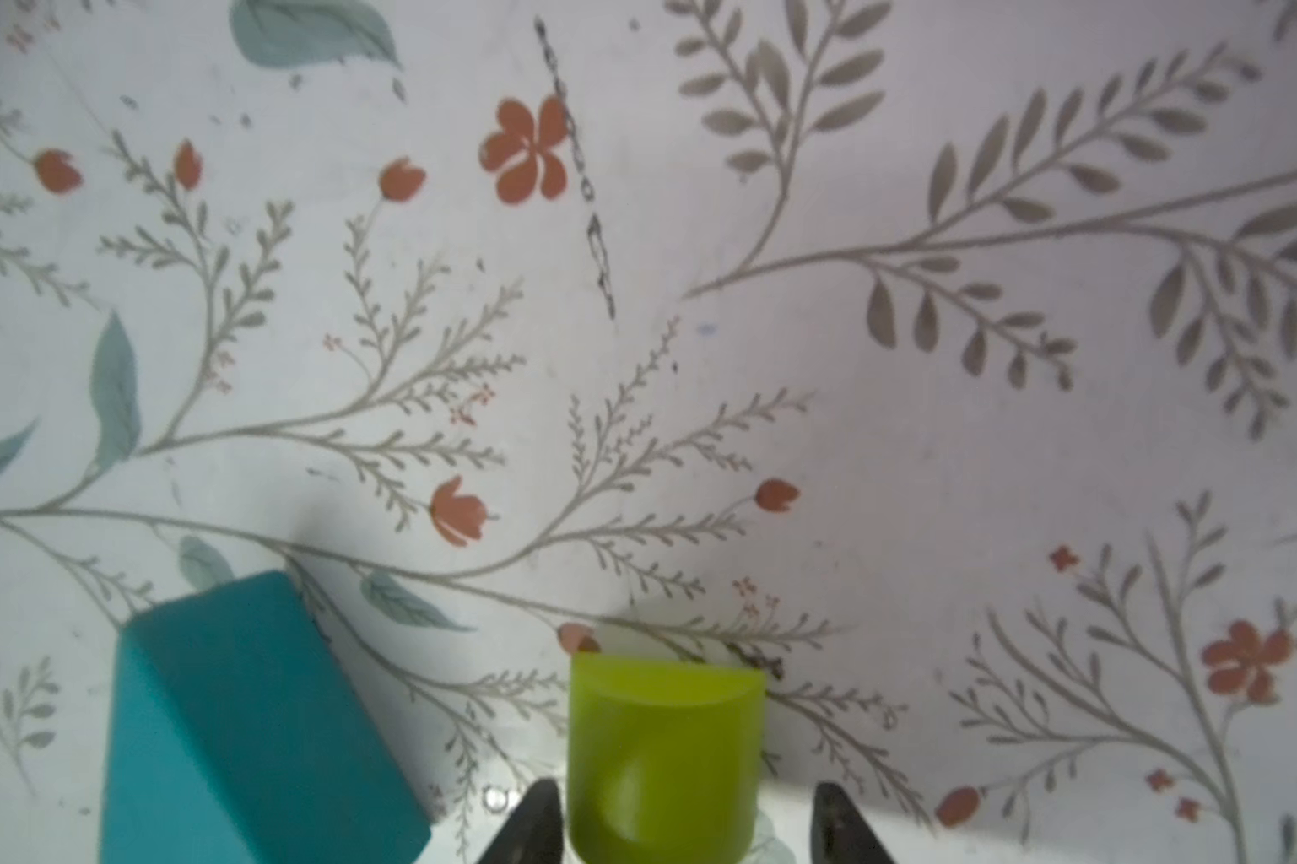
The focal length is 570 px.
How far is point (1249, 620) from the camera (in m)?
0.09
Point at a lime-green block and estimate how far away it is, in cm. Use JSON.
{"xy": [665, 763], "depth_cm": 8.3}
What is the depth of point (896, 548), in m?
0.10
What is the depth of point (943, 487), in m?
0.10
